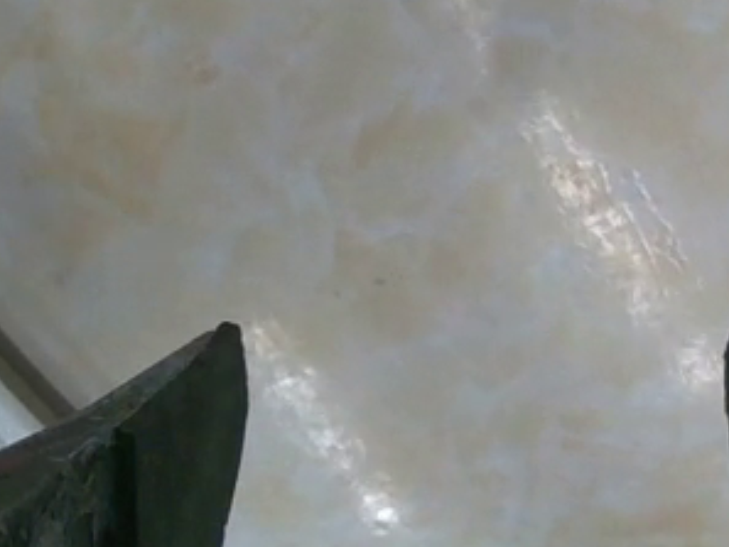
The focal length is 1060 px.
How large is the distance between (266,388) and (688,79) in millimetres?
149

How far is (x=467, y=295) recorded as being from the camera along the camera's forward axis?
29.0 centimetres

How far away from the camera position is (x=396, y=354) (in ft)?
0.99

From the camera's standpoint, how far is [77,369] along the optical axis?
33.1cm

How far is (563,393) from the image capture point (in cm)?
29.4

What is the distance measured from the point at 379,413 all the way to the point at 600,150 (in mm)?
101

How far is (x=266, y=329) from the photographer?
31.0 centimetres

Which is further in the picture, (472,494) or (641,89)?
(472,494)

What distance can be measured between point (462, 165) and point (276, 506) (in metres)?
0.12

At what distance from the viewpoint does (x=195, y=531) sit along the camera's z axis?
12.8cm

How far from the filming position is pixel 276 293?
0.998 ft

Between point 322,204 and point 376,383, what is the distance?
0.06 metres

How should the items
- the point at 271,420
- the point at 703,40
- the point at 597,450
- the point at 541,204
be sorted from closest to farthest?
the point at 703,40 < the point at 541,204 < the point at 597,450 < the point at 271,420

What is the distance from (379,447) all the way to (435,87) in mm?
109

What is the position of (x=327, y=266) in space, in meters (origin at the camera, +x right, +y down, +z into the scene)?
(-0.009, -0.002, 0.297)

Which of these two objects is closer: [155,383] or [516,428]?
[155,383]

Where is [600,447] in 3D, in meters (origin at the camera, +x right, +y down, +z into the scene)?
(0.067, 0.049, 0.297)

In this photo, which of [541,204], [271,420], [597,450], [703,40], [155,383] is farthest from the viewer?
[271,420]

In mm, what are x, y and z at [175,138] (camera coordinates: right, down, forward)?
(-50, -37, 294)

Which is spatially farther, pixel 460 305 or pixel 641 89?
pixel 460 305

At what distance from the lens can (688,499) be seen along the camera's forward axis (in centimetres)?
29.6

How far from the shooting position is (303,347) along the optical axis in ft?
1.01

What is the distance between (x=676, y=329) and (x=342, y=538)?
4.79 inches
